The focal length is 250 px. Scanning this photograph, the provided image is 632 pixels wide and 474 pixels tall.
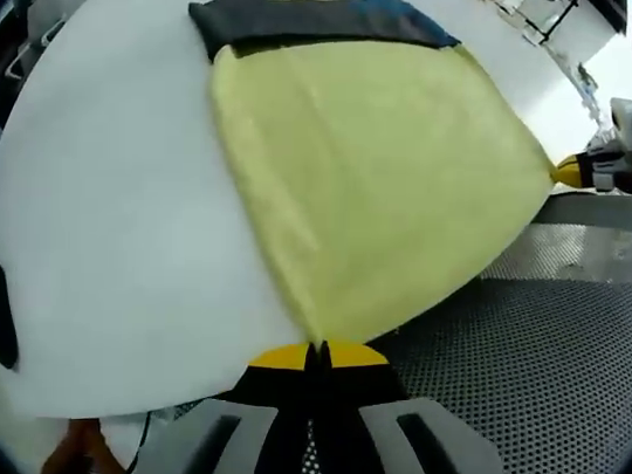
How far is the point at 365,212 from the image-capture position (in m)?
0.144

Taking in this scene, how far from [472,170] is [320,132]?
5.08 inches

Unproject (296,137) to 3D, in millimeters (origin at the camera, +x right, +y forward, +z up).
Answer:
(-12, 147, 63)

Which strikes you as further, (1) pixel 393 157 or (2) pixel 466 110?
(2) pixel 466 110

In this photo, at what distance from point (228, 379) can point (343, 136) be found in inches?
6.37

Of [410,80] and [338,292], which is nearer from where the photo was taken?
[338,292]

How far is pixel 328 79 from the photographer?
166 mm

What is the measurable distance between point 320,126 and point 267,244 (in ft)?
0.277

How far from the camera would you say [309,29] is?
181 mm

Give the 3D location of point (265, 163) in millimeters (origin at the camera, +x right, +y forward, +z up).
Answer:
(-30, 140, 43)

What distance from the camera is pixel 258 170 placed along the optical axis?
13.8 cm

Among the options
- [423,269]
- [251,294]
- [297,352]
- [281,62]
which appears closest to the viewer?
[297,352]

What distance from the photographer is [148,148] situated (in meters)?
0.131

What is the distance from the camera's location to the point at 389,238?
14.3 cm

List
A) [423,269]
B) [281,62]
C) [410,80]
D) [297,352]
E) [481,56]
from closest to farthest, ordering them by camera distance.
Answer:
[297,352], [423,269], [281,62], [410,80], [481,56]

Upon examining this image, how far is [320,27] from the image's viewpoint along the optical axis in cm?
18.5

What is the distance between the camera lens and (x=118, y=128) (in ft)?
0.429

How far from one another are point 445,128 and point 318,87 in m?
0.111

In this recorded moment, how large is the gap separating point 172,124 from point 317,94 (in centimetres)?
10.6

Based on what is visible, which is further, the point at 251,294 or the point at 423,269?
the point at 423,269

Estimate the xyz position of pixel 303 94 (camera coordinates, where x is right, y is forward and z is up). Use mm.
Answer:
(-9, 157, 102)

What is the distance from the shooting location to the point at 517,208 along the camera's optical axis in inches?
6.89

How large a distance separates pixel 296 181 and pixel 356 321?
8.4 centimetres
